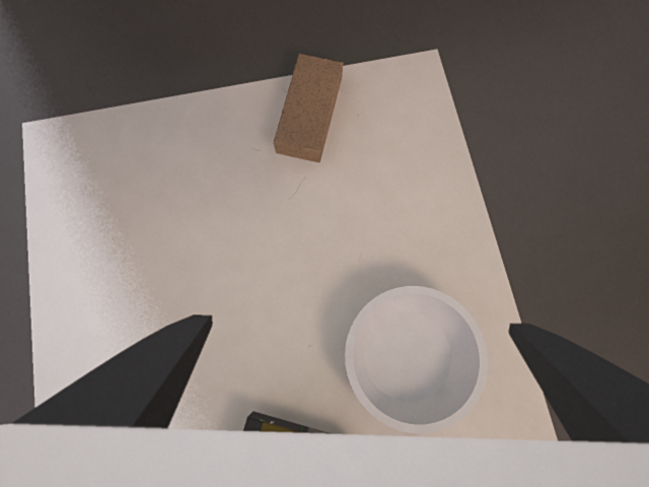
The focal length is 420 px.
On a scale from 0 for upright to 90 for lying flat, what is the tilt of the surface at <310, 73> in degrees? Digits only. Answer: 90
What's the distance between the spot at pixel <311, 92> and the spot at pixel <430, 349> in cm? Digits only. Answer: 20.2
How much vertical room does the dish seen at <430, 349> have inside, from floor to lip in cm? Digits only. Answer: 2.7
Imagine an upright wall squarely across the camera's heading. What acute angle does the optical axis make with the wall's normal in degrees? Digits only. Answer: 77
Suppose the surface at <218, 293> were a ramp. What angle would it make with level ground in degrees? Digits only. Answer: 0
